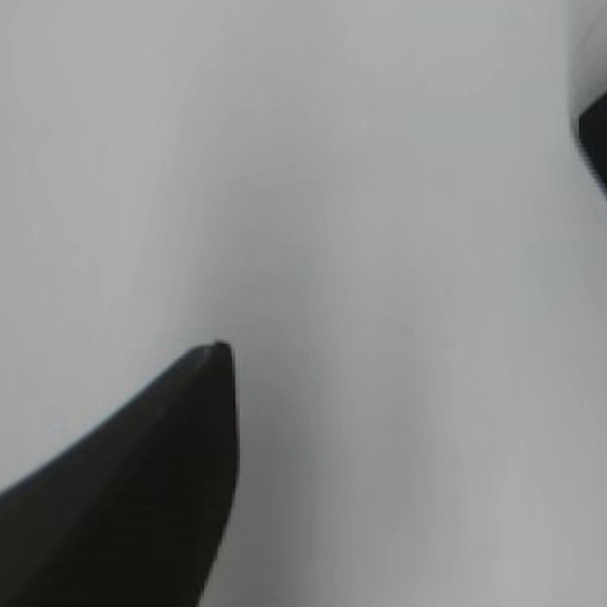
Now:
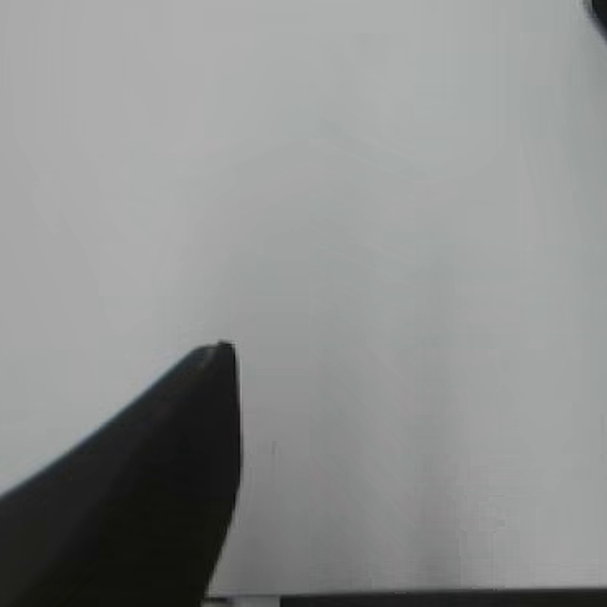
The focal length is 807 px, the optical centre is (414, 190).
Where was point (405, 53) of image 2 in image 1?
[389, 175]
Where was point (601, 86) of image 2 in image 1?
[584, 218]
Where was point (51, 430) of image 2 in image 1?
hidden
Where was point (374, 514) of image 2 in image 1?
out of view
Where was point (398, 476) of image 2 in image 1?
out of view
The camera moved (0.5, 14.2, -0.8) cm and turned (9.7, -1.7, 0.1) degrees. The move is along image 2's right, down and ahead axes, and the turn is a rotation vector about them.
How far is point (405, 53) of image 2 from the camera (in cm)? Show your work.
In image 1: (389, 175)
Lens distortion: small
Corrected for the turn = (389, 175) rotated by (-9.7, 1.7, -0.1) degrees = (413, 313)
Parallax in y = 313 − 53 = 260 px
Pixels from centre = 313 − 190 = 123 px
Depth = (focal length × move down − pixels from centre × move ahead) / parallax = (807 × 14.2 − 123 × (-0.8)) / 260 = (11459.4 − (-98.4)) / 260 = 11557.8 / 260 = 44.5 cm
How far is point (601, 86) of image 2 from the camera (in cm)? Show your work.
In image 1: (584, 218)
Lens distortion: small
Corrected for the turn = (584, 218) rotated by (-9.7, 1.7, -0.1) degrees = (613, 357)
Parallax in y = 357 − 86 = 271 px
Pixels from centre = 357 − 190 = 167 px
Depth = (focal length × move down − pixels from centre × move ahead) / parallax = (807 × 14.2 − 167 × (-0.8)) / 271 = (11459.4 − (-133.6)) / 271 = 11593 / 271 = 42.8 cm
